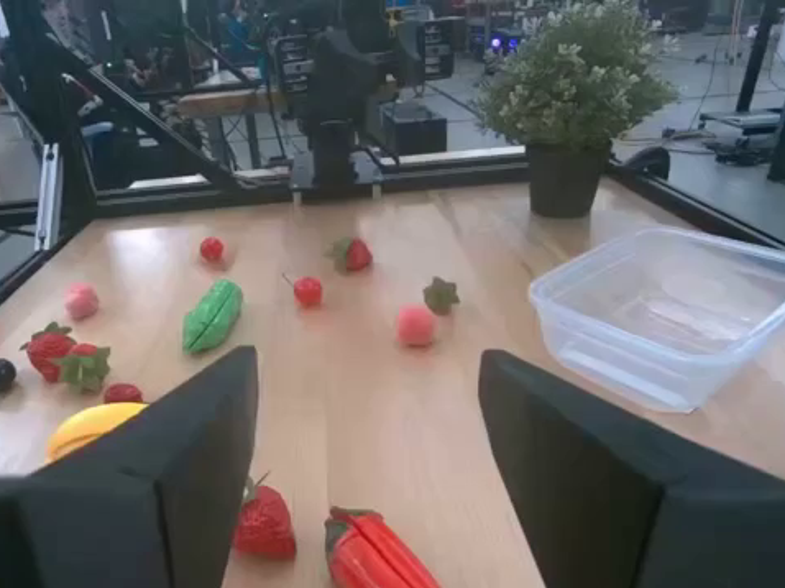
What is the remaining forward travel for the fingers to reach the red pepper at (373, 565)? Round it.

around 3 in

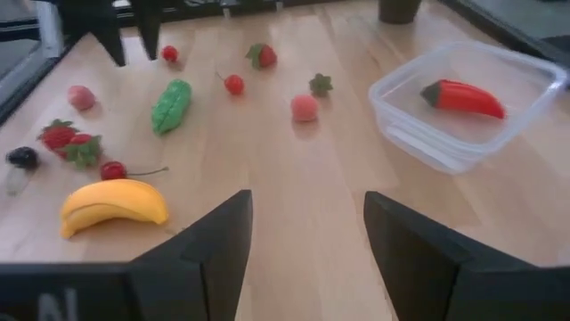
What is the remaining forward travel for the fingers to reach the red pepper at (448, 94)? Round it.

around 9 in

